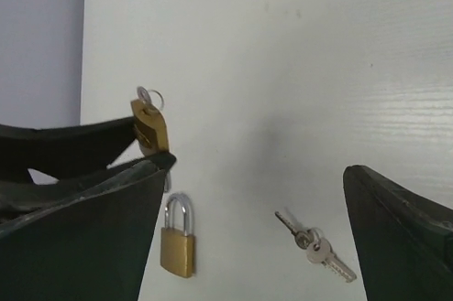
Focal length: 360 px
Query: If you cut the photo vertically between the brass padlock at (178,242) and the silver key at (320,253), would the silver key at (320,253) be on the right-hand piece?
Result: yes
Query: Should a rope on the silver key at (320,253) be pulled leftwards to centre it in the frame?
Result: yes
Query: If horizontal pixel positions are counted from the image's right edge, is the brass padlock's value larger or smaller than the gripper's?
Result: larger
